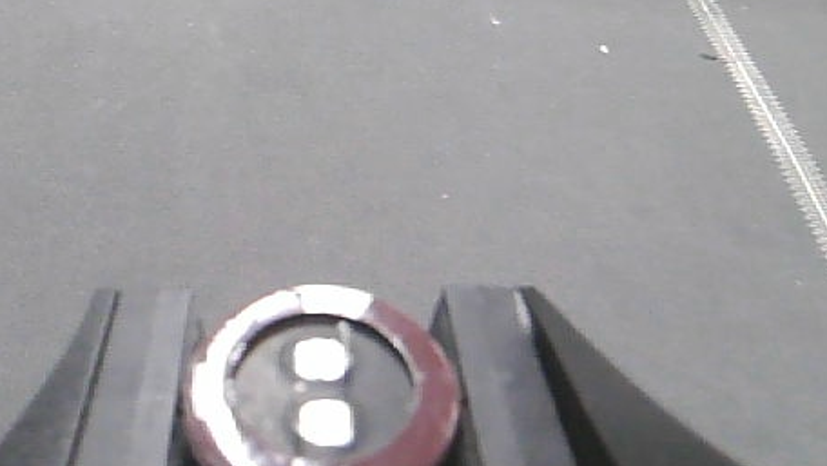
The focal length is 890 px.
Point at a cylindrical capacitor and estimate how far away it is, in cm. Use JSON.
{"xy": [321, 401], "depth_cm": 8.9}
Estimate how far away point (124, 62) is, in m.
0.707
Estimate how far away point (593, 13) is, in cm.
79.7
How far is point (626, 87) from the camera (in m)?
0.708
